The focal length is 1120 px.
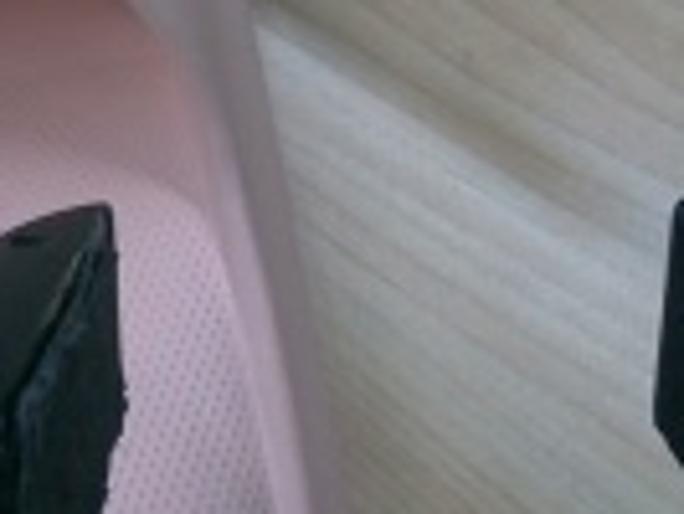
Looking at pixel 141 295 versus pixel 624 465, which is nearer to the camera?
pixel 141 295

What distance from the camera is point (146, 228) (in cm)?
18.2

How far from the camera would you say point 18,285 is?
8.6cm

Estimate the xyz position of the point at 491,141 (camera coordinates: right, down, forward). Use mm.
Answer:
(29, -23, 219)

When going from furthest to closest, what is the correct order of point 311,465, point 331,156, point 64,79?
point 331,156, point 64,79, point 311,465

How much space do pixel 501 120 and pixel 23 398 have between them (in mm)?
161

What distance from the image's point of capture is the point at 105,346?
0.295 ft

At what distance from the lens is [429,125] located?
220 mm

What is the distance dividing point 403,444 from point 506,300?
0.108 ft

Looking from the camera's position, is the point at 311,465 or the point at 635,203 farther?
the point at 635,203

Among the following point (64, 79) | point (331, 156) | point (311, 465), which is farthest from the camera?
point (331, 156)

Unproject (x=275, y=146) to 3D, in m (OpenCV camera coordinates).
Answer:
(-0.012, -0.020, 0.203)

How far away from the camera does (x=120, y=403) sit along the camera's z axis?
3.71 inches

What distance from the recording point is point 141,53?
0.648ft

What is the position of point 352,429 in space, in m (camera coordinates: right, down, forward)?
(0.002, 0.030, 0.201)

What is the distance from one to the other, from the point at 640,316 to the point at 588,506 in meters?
0.036

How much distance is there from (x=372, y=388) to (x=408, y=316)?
0.015 m

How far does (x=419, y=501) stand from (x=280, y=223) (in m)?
0.054

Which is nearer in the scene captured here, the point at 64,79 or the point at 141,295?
the point at 141,295

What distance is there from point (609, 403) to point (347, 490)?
0.164ft

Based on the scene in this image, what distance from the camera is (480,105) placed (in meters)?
0.221

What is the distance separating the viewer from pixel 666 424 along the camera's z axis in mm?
110

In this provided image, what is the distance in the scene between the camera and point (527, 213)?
0.701 feet
